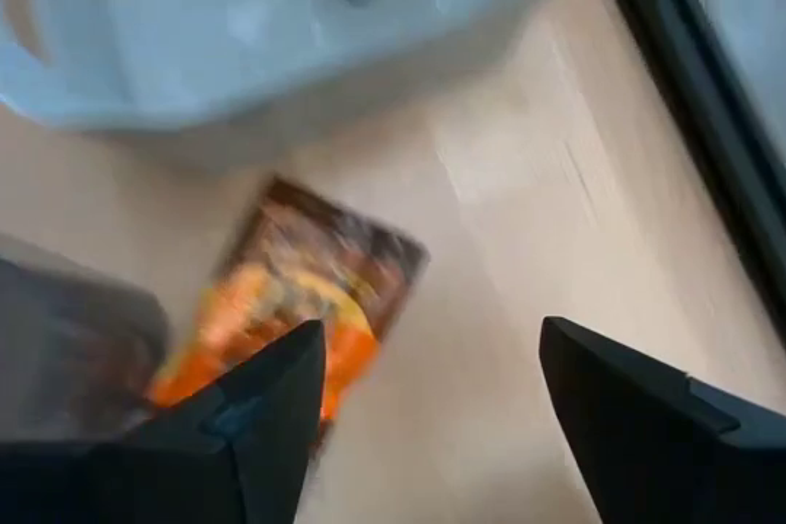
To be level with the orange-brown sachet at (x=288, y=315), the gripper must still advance 8.2 centimeters.
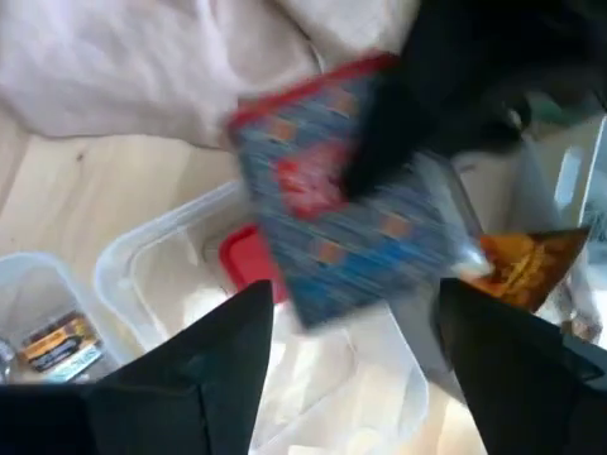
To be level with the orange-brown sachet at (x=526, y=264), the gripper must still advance 16.4 centimeters.
